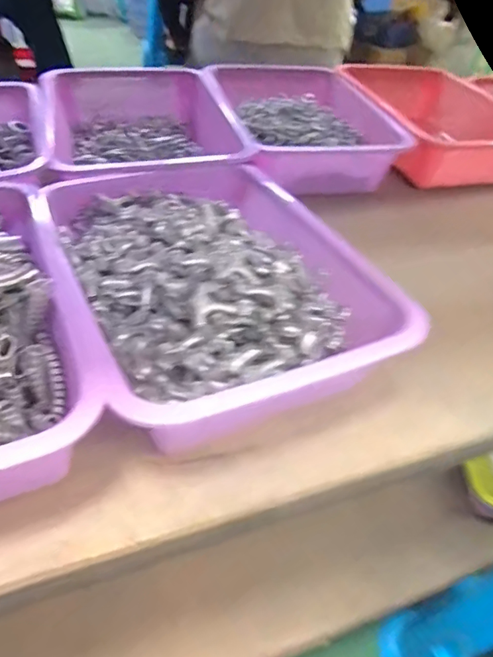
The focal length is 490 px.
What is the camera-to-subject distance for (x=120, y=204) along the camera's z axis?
1.514ft

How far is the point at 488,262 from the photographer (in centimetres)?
55.7

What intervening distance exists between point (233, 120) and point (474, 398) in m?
0.456

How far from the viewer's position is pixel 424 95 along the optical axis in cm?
84.1

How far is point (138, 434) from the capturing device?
0.335 meters

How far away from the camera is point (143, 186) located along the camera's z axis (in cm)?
48.4

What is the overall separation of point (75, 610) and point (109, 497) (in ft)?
1.186

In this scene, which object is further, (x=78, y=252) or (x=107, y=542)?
(x=78, y=252)

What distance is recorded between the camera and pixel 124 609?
572 mm

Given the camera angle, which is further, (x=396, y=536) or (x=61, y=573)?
(x=396, y=536)

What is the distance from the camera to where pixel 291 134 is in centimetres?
61.3

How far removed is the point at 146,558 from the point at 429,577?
1.586 feet

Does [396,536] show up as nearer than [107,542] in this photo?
No

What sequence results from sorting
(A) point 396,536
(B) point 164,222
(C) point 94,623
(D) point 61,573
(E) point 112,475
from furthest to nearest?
1. (A) point 396,536
2. (C) point 94,623
3. (B) point 164,222
4. (E) point 112,475
5. (D) point 61,573

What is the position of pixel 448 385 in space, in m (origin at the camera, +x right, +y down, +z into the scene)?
(0.167, 0.047, 0.405)

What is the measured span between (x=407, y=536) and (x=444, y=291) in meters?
0.339

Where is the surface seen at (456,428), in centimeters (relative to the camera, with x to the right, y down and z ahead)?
(15.8, 7.6, 36.8)

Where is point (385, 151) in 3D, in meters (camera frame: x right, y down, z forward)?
(0.167, -0.212, 0.588)

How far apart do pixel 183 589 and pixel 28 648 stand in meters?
0.179

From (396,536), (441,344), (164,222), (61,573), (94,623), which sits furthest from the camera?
(396,536)

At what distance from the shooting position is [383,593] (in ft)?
1.989

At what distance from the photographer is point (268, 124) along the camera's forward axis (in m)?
0.638

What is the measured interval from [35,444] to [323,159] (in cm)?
46.7
